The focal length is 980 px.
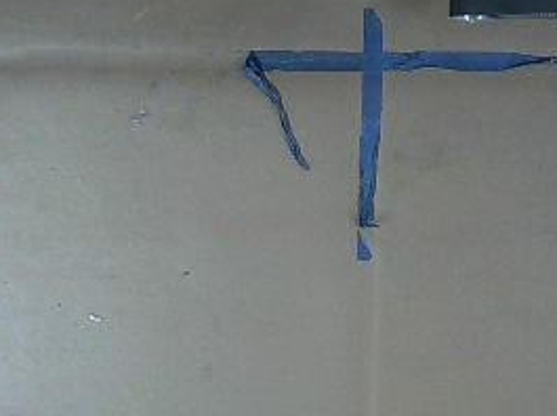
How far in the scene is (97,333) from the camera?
50.5cm

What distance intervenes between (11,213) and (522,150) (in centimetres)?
26.2

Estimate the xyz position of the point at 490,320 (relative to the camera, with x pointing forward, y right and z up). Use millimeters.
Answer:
(503, 110, -58)

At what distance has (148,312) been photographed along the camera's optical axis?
504 mm

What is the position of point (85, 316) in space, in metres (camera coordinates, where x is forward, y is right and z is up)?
(0.504, -0.100, -0.056)

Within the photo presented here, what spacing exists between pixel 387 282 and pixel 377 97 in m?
0.10

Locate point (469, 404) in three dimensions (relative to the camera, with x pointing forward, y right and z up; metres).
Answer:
(0.508, 0.100, -0.103)

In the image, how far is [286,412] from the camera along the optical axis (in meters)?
0.51

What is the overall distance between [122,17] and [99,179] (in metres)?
0.08

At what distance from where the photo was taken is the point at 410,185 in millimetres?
497

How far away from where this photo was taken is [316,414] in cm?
50.8

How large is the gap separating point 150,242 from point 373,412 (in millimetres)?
146

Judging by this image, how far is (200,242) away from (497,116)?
16.4 cm

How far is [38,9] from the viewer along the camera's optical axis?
1.605ft

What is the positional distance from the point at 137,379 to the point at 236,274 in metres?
0.08

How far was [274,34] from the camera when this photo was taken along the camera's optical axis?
1.608ft

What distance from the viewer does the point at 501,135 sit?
0.49 m

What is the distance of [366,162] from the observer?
19.53 inches
